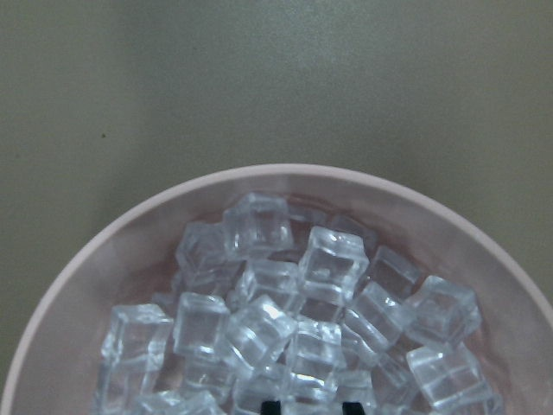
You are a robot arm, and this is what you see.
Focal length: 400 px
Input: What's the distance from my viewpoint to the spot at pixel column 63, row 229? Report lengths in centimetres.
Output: 24.0 centimetres
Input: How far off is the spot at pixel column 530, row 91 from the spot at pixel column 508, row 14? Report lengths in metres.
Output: 0.045 metres
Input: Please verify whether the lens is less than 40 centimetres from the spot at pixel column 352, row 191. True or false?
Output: true
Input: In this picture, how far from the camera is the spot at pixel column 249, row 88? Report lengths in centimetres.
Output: 23.3 centimetres
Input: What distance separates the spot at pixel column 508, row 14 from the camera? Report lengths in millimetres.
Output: 225 millimetres
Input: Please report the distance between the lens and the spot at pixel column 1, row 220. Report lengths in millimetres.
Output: 242 millimetres
